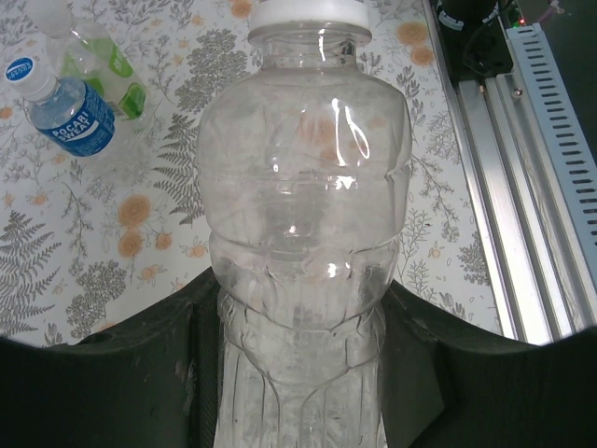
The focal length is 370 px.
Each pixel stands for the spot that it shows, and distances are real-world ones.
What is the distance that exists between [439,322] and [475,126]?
1.268 feet

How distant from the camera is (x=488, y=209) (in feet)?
1.214

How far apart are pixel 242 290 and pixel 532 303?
1.113 ft

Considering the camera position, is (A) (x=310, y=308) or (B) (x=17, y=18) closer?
(A) (x=310, y=308)

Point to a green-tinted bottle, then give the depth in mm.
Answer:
(107, 61), 382 mm

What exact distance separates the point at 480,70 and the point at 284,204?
432 mm

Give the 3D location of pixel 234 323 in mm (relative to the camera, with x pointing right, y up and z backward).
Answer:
(-16, -26, -96)

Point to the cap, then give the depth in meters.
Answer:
[310,14], 0.081 meters

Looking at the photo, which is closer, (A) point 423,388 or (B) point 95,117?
(A) point 423,388

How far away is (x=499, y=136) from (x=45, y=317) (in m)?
0.531

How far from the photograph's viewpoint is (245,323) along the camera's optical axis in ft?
0.306

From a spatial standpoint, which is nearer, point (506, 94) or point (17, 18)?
point (506, 94)

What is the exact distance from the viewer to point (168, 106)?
0.473 metres

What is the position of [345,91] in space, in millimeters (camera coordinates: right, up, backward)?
(12, 32, -87)

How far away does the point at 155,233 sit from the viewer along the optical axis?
16.08 inches

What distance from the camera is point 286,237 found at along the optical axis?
0.275 feet

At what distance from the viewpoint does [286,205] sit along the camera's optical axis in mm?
84

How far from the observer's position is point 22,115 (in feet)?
1.649

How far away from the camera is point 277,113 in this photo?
8.9cm
